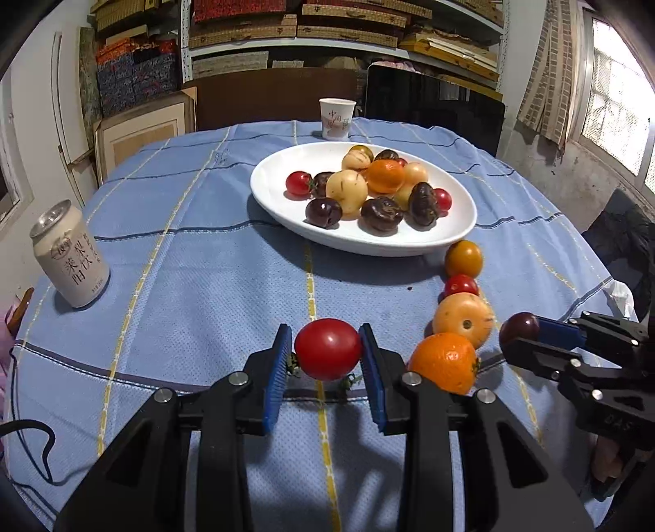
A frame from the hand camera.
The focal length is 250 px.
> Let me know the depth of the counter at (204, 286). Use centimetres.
Depth: 18.8 cm.
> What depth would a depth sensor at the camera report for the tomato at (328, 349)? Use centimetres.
The depth is 10.2 cm.
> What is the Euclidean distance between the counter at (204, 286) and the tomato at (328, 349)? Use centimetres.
Somewhere around 13.3 cm.
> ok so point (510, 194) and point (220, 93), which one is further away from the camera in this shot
Point (220, 93), by depth.
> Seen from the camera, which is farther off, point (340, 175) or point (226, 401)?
Looks like point (340, 175).
